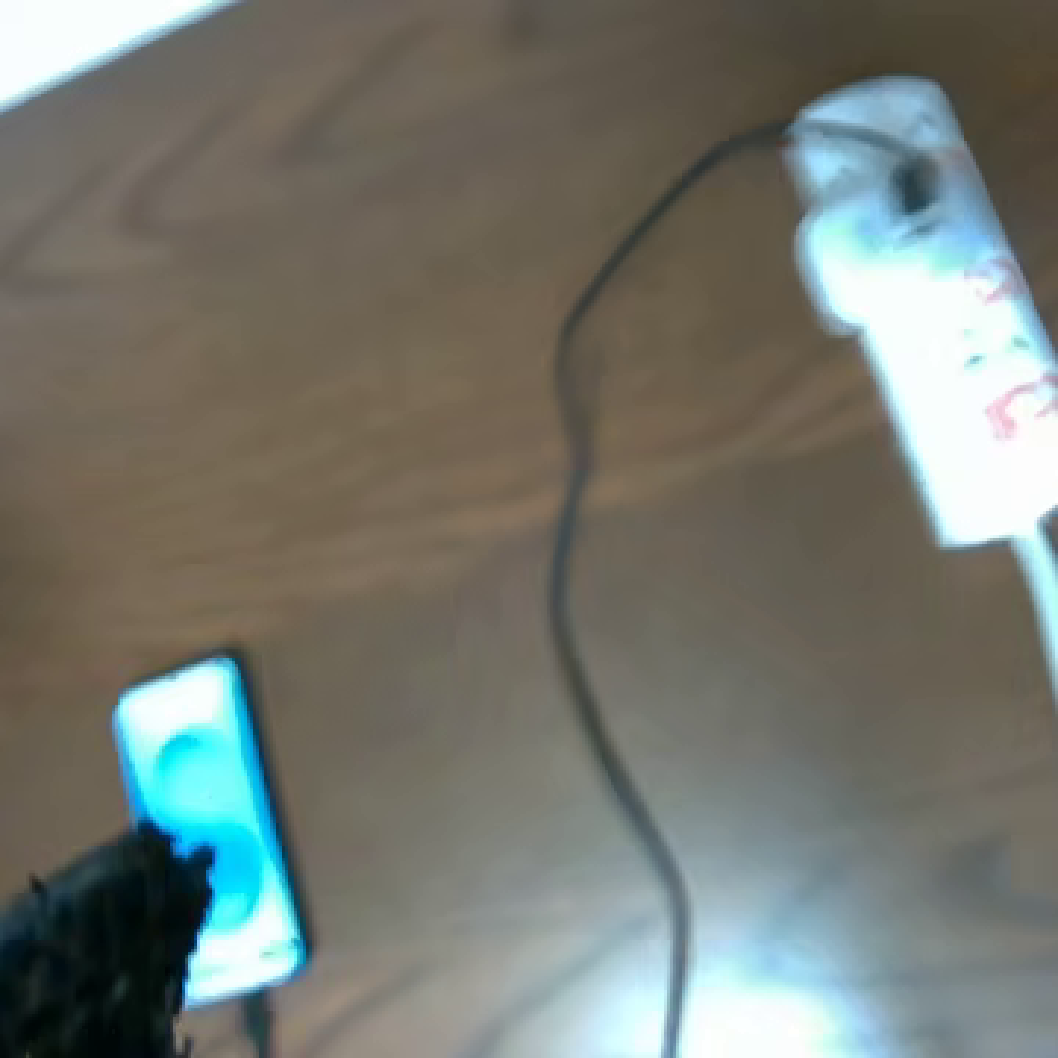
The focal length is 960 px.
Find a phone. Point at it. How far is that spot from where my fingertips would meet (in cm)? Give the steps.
Where the fingertips would meet: at (624, 875), depth ~ 9.5 cm
Phone: at (180, 718), depth ~ 48.2 cm
Ahead = object depth - fingertip depth = 48.2 - 9.5 = 38.7 cm
Right of the fingertips ~ -22.6 cm
Down from the fingertips ~ 6.3 cm
Distance = sqrt(ahead**2 + right**2 + down**2) = sqrt(38.7**2 + (-22.6)**2 + 6.3**2) = 45.3 cm
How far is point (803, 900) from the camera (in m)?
0.41
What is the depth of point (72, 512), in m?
0.52
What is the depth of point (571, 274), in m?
0.47
